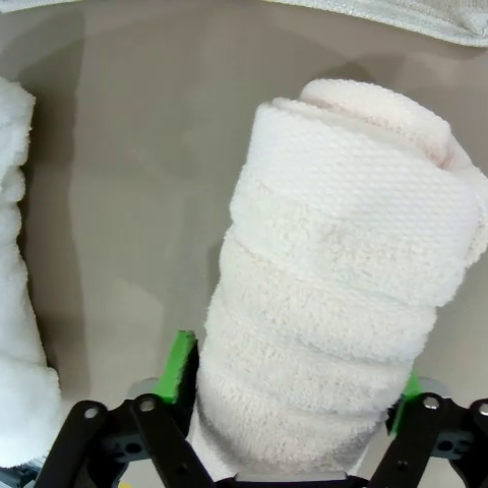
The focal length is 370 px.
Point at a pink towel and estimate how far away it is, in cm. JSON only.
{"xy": [347, 275], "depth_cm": 8.4}
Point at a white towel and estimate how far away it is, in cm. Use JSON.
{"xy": [0, 305], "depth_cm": 13.2}
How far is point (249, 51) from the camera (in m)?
0.134
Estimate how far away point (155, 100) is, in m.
0.143
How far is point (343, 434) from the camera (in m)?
0.096
